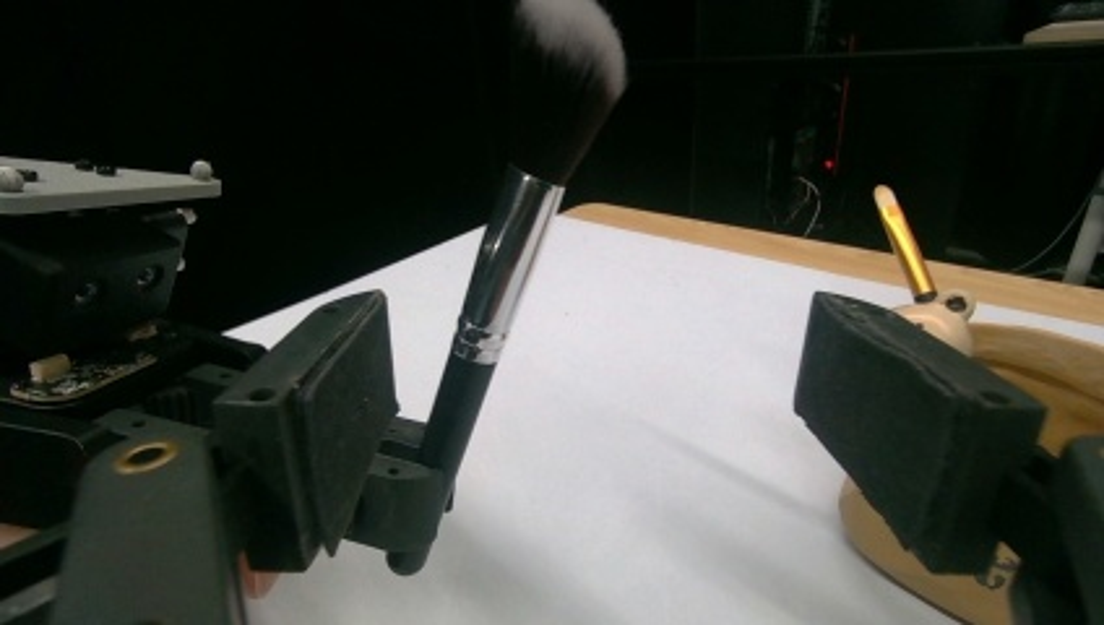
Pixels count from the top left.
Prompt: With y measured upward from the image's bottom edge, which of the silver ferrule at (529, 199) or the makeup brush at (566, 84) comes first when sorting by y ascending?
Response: The silver ferrule.

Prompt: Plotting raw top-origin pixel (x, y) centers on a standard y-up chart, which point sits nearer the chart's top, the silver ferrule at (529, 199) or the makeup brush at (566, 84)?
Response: The silver ferrule.

